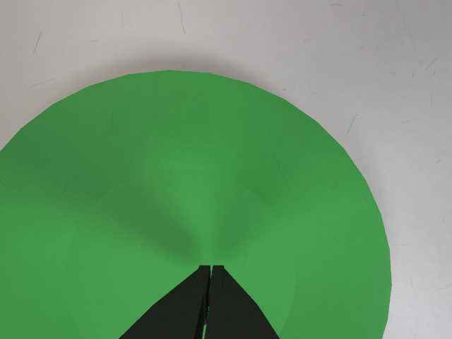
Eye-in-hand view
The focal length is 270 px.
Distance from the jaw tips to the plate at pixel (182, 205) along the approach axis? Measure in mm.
12 mm.
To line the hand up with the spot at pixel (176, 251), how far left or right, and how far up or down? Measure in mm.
21 mm to the left, 9 mm up.
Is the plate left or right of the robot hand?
Left.
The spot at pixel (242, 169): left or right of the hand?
Right.
